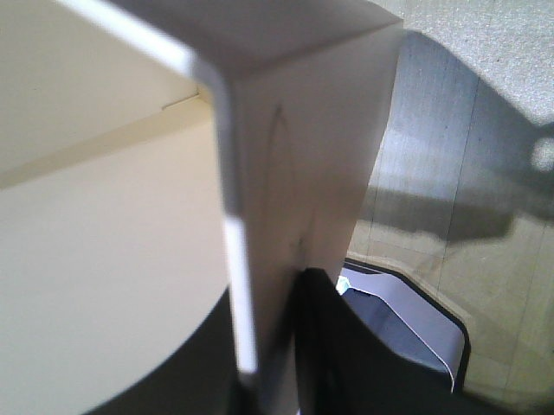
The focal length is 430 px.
[request] For point (131, 237) and point (4, 166), which is farther from the camera?
[reply] point (4, 166)
[request] Depth estimate for point (61, 305), please. (in cm) Roughly is fine. Leave out the unit.
[reply] 24
[request] Estimate how far from the lens point (150, 367) is. (in cm) Roughly is fine. Leave out the unit.
[reply] 22
[request] Can you see whether point (238, 373) or point (490, 65) is farther from the camera?
[reply] point (490, 65)
